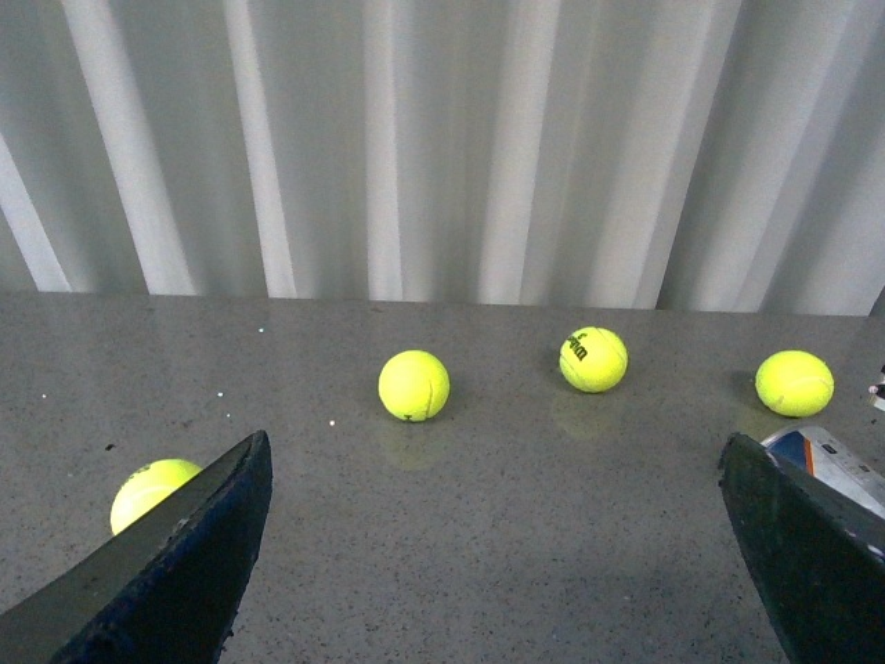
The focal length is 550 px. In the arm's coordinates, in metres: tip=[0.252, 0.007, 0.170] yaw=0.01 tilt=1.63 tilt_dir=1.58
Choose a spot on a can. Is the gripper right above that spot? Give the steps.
Can: pixel (830, 464)
Where the gripper would land: below the picture
Error right in the picture ≈ 0.287 m
Error up in the picture ≈ 0.239 m
Picture right, in the arm's axes = (cos(yaw), sin(yaw)) = (cos(0.01), sin(0.01)) = (1.000, 0.010)
Picture up, in the arm's axes = (-sin(yaw), cos(yaw)) = (-0.010, 1.000)
Move = error right × picture right + error up × picture up = 0.287 × (1.000, 0.010) + 0.239 × (-0.010, 1.000) = (0.285, 0.242) m
Goal = tip + move = (0.252, 0.007) + (0.285, 0.242) = (0.537, 0.249) m
Distance to move = √(0.285² + 0.242²) = 0.374 m
Lined up (within 0.02 m)? 0.374 ≥ 0.02, so no
